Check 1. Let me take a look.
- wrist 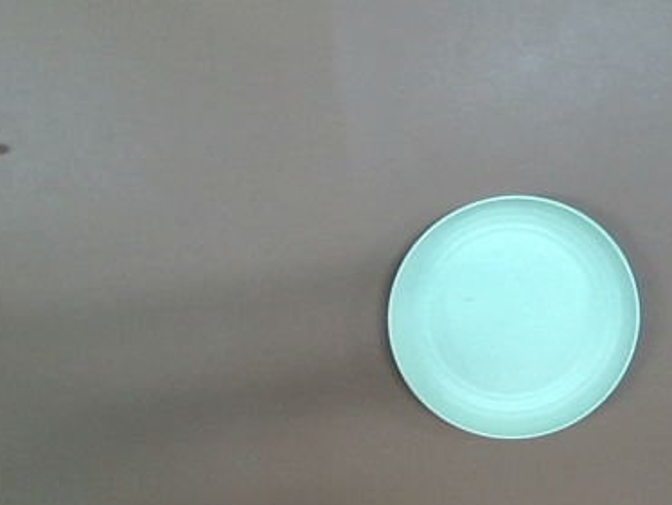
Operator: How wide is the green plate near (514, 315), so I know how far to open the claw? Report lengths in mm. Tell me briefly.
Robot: The true width of the green plate near (514, 315) is 231 mm.
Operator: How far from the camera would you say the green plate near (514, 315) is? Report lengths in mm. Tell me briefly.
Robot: Looking through the camera, the green plate near (514, 315) is about 645 mm away.
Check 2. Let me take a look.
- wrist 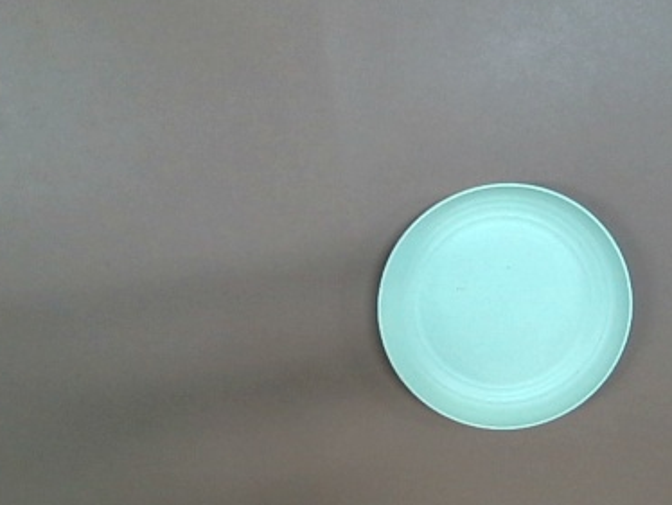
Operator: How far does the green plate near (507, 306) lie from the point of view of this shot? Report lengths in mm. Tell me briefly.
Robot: In this image, the depth of the green plate near (507, 306) is roughly 638 mm.
